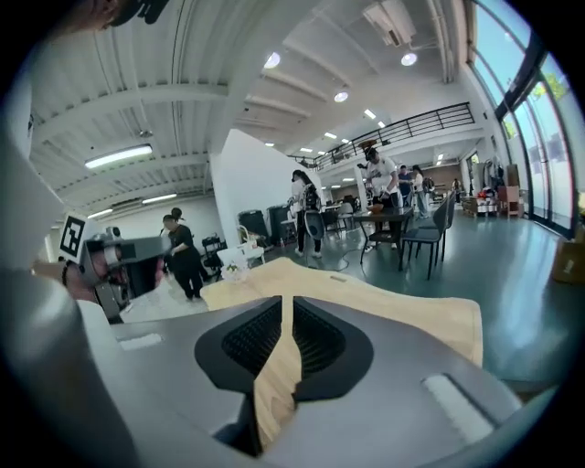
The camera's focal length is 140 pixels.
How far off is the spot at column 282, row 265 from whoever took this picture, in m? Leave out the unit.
1.1

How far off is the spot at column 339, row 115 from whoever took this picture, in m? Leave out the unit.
5.0

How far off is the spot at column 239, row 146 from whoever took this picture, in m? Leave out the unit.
3.2

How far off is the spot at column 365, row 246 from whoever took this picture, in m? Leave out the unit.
1.7

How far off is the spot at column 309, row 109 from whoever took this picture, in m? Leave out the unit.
5.5

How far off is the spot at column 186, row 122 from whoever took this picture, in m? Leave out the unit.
1.5

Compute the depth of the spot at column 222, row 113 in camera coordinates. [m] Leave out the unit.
1.4

